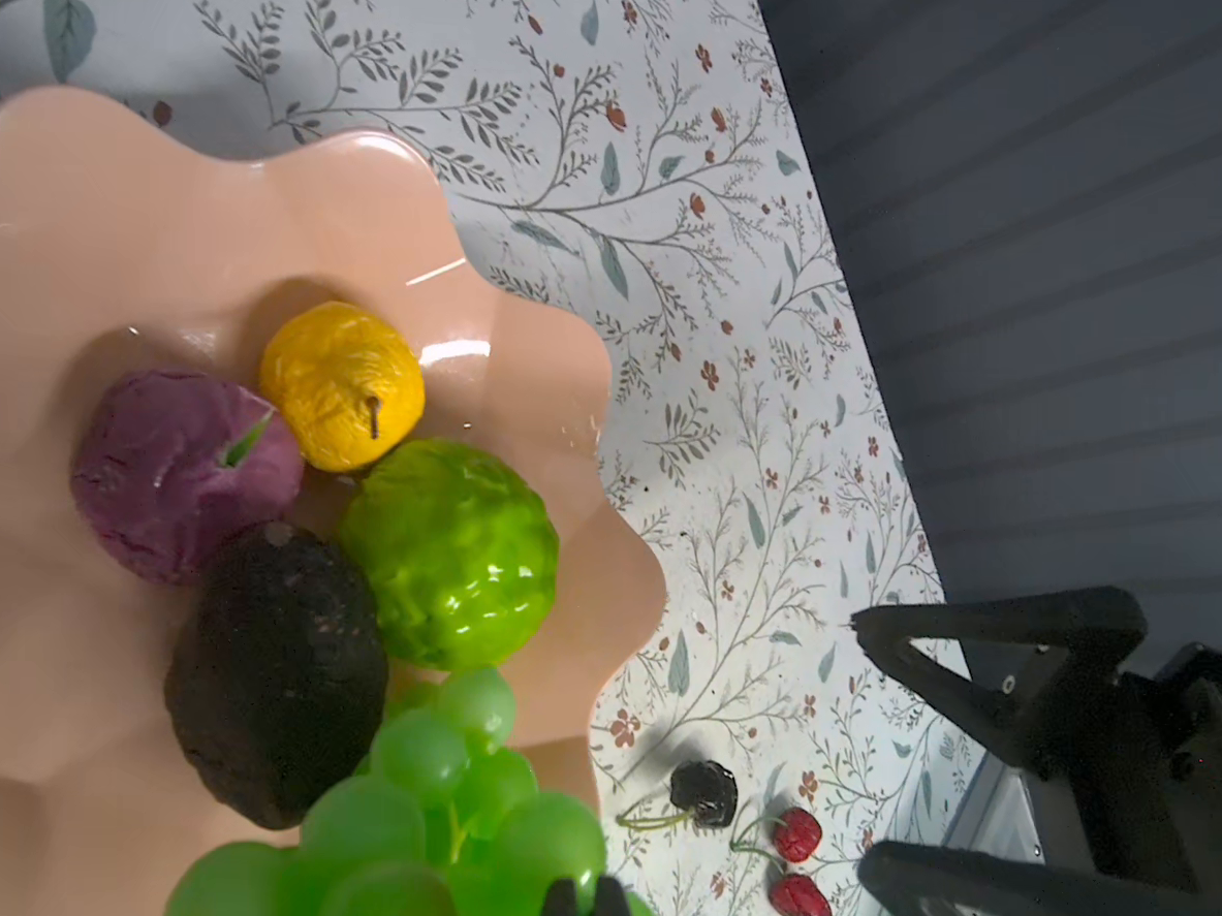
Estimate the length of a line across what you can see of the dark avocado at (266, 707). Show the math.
Actual span ≈ 7.5 cm
Endpoints: (226, 804), (335, 546)
Span in the image = √((335 − 226)² + (804 − 546)²) = 280 px
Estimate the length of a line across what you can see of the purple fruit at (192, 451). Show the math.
Actual span ≈ 5.6 cm
Endpoints: (92, 529), (262, 399)
Span in the image = √((262 − 92)² + (529 − 399)²) = 214 px
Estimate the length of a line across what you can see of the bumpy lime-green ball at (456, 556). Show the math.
Actual span ≈ 7.3 cm
Endpoints: (407, 443), (501, 660)
Span in the image = √((501 − 407)² + (660 − 443)²) = 236 px
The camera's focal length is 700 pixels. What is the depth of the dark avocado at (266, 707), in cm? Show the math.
Depth = focal length × actual span ÷ span in the image = 700 × 7.5 ÷ 280 = 18.8 cm
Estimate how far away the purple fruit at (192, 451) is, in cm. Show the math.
Depth = focal length × actual span ÷ span in the image = 700 × 5.6 ÷ 214 = 18.3 cm
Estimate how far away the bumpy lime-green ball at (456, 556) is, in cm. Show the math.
Depth = focal length × actual span ÷ span in the image = 700 × 7.3 ÷ 236 = 21.7 cm
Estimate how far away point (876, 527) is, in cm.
53.8
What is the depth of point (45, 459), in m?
0.20
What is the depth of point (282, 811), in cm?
19.0
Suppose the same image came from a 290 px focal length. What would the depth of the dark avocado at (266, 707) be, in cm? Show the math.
Depth = focal length × actual span ÷ span in the image = 290 × 7.5 ÷ 280 = 7.8 cm
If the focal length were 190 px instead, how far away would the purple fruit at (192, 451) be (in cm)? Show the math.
Depth = focal length × actual span ÷ span in the image = 190 × 5.6 ÷ 214 = 5.0 cm
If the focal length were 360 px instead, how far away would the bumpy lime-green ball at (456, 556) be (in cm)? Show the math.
Depth = focal length × actual span ÷ span in the image = 360 × 7.3 ÷ 236 = 11.1 cm
